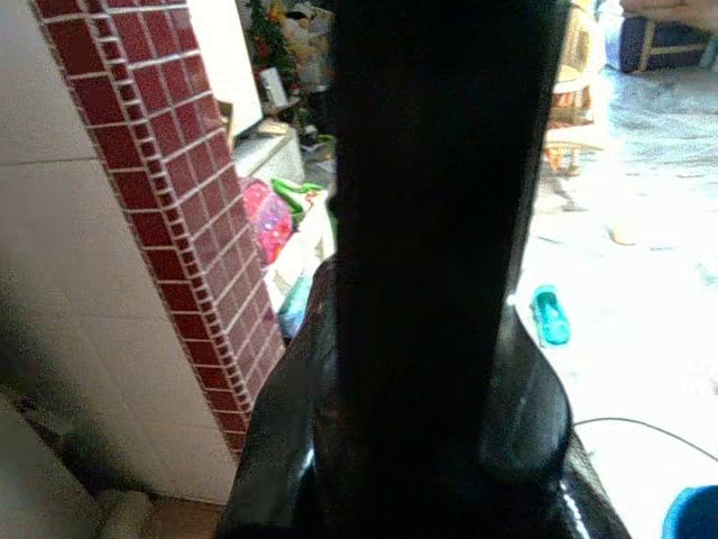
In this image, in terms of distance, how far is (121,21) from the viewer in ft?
1.55

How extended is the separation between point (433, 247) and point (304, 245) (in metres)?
1.04

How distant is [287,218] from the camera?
1.06m

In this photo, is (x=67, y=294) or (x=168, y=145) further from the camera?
(x=67, y=294)

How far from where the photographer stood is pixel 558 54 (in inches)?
1.99

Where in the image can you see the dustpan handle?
(443, 168)

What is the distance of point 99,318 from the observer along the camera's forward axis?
2.310 ft

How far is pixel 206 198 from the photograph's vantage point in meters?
0.62

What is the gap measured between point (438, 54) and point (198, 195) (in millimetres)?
603

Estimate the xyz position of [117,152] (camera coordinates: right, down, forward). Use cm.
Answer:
(-27.6, -13.0, 51.3)

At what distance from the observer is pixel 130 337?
28.01 inches

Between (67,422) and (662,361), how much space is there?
1.33 m

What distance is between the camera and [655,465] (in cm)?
89.9

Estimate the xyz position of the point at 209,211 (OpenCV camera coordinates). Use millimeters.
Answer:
(-211, -77, 630)

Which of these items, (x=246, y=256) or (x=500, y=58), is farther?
(x=246, y=256)

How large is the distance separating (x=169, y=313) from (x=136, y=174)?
0.683 ft

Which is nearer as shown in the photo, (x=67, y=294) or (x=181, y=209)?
(x=181, y=209)

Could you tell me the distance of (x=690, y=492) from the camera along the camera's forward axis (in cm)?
60.8
